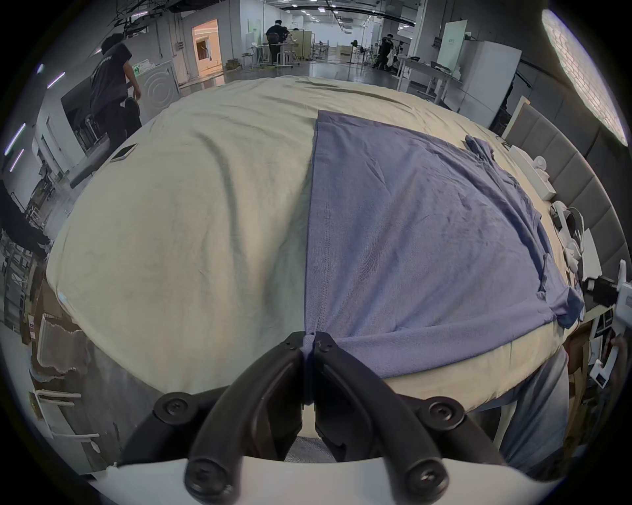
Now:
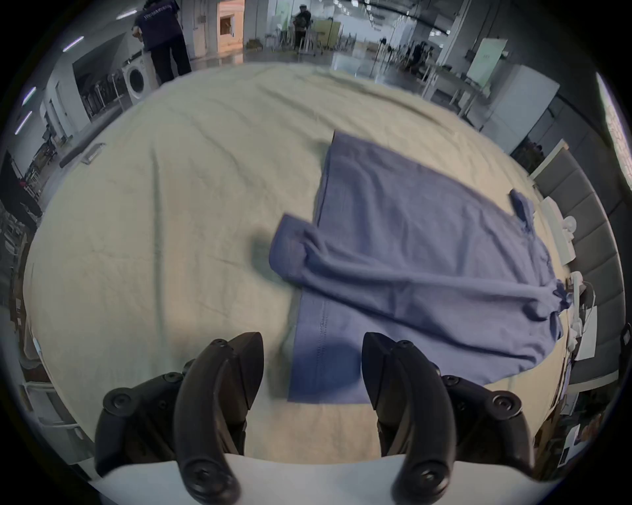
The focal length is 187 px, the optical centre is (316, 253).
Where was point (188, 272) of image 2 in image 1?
[249, 167]
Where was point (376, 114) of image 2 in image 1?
[347, 102]
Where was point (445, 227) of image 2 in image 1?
[395, 146]
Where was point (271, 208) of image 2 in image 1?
[291, 142]
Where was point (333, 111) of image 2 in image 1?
[317, 103]
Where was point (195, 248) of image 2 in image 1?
[252, 159]
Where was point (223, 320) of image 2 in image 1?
[273, 179]
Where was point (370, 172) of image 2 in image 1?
[343, 127]
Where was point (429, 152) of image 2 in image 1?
[386, 117]
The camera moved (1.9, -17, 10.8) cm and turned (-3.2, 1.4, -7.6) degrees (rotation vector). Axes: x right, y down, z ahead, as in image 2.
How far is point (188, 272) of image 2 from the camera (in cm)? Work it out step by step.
Match in image 1: (249, 167)
Lens distortion: too large to triangulate
Estimated depth ≈ 13.2 cm
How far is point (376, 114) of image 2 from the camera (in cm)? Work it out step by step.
Match in image 1: (347, 102)
Lens distortion: too large to triangulate
Estimated depth ≈ 29.9 cm
